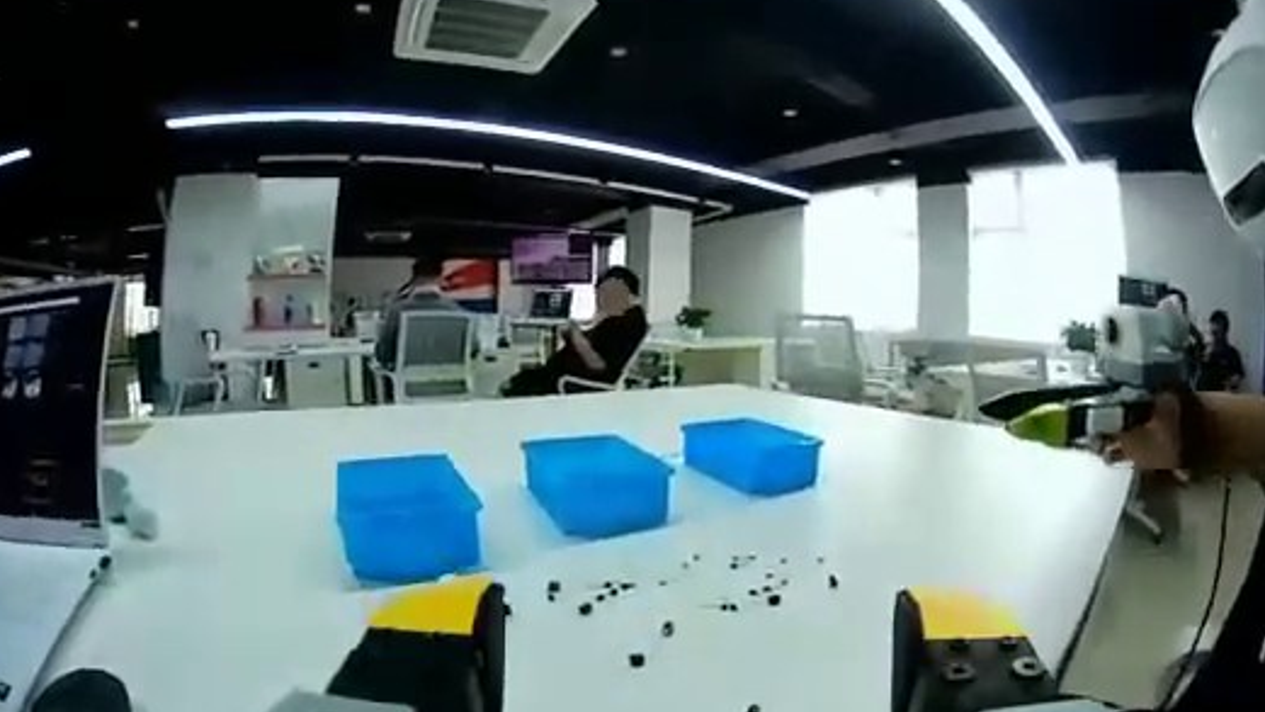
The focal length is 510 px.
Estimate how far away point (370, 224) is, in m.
4.441
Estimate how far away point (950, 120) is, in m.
3.386
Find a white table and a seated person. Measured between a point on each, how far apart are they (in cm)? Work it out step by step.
White table: at (843, 509), depth ≈ 51.9 cm
Seated person: at (596, 338), depth ≈ 251.4 cm
Gap across the image ≈ 66.8 cm
Depth gap = 251.4 - 51.9 = 199.5 cm
Distance = √(gap across the image² + depth gap²) = √(66.8² + 199.5²) = 210.4 cm
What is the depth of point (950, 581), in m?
0.339
